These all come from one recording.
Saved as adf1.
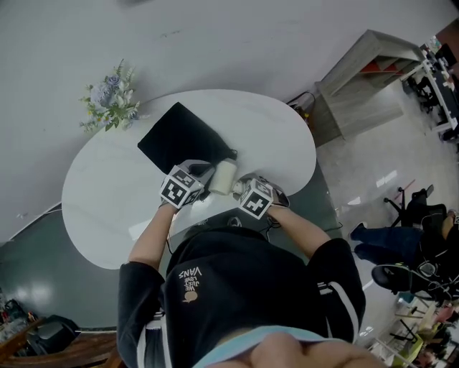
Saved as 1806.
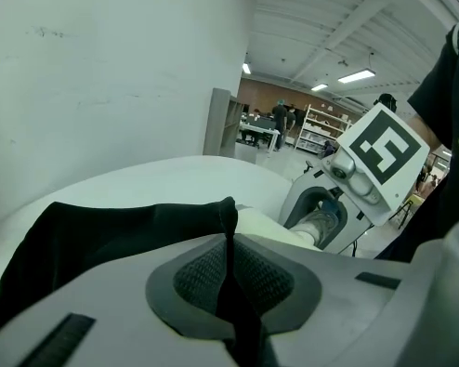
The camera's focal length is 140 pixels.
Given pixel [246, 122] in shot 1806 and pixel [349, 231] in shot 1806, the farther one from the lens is pixel [246, 122] in shot 1806.
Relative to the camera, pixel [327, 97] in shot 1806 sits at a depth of 141.5 inches.
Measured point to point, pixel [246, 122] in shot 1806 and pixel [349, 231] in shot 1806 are 148.8 inches apart.
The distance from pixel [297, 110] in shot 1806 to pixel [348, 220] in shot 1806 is 196.2 inches.
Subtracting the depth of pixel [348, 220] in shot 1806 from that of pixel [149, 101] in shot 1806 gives 10.3 inches.
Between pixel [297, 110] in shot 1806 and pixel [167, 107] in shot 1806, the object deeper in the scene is pixel [297, 110] in shot 1806.
